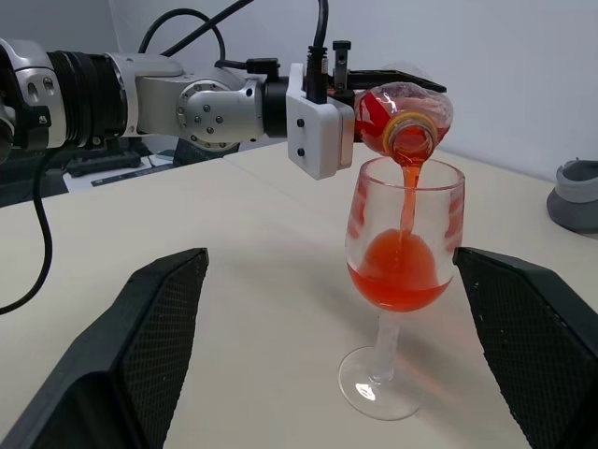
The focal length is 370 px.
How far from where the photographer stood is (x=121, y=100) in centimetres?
26.1

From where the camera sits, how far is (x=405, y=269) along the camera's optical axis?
20.8 cm

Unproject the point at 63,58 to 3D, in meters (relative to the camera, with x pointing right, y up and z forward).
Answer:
(-0.151, 0.107, 0.240)

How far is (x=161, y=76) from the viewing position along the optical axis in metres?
0.28

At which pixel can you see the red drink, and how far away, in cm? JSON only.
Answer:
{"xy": [408, 200], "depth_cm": 19.5}

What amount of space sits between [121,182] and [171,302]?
25.75 inches

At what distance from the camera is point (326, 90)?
22.8cm

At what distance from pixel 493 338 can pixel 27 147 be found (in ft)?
0.90

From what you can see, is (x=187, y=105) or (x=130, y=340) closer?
(x=130, y=340)

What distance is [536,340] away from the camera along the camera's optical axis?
6.9cm

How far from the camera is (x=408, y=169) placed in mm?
220

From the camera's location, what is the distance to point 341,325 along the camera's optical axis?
34.8 centimetres

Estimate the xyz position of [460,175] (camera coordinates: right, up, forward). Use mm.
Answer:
(93, 26, 205)

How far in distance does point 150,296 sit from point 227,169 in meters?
0.66

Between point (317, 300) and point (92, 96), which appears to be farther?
point (317, 300)

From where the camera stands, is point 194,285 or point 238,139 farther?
point 238,139

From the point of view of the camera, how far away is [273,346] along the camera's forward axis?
32.4cm

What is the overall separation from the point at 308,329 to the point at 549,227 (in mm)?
397
